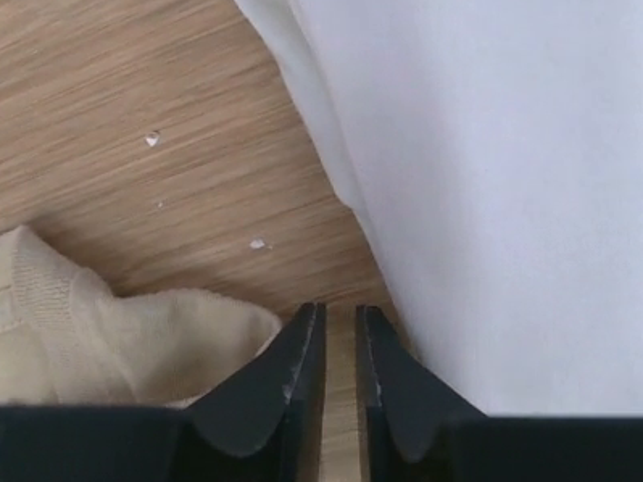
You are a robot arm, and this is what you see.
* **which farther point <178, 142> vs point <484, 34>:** point <178, 142>
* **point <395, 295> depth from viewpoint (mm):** 146
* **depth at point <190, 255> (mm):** 159
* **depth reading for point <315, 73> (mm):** 135
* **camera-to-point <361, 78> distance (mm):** 132
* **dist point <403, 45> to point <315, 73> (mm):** 20
